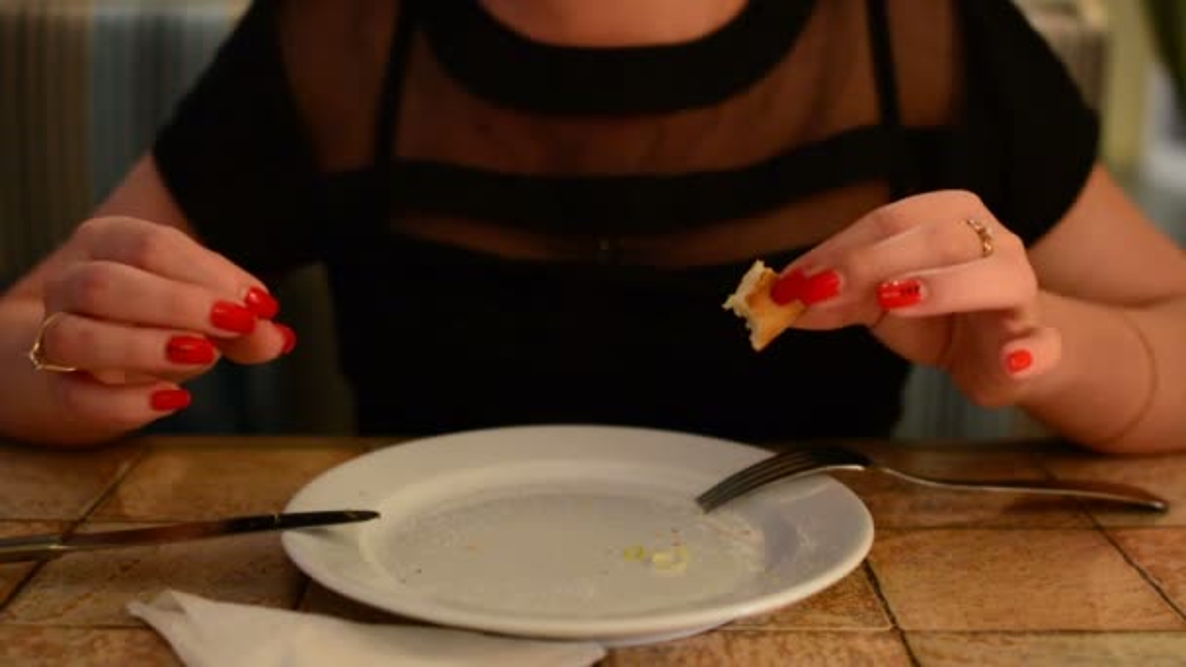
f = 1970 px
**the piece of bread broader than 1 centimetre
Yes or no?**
Yes

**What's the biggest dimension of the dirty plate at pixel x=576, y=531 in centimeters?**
25.4 centimetres

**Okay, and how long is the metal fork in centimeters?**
21.1 centimetres

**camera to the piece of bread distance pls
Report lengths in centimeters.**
89.8 centimetres

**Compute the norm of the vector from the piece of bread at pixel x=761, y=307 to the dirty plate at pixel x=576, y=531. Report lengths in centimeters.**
13.4 centimetres

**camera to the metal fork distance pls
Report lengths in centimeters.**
91.2 centimetres

